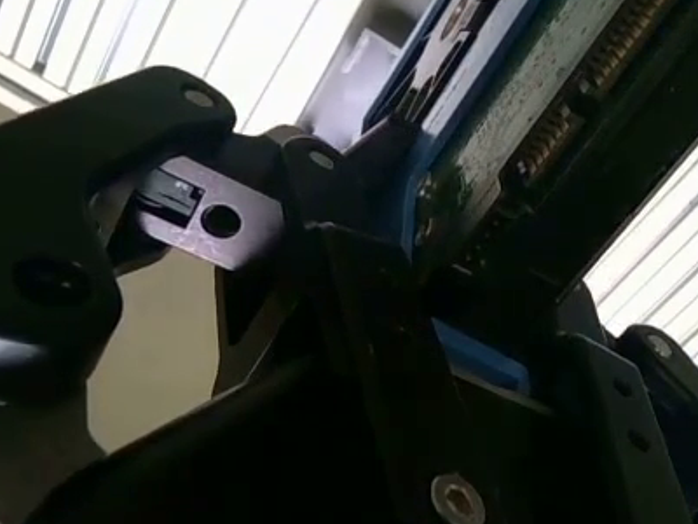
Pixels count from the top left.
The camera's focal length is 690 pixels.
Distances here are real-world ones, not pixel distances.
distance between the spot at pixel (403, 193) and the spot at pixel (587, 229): 3.7 cm
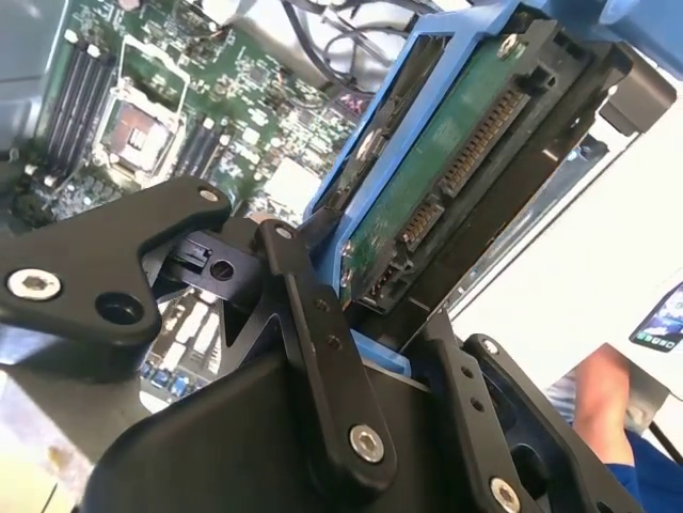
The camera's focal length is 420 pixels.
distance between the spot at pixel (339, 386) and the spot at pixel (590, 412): 99.7 cm
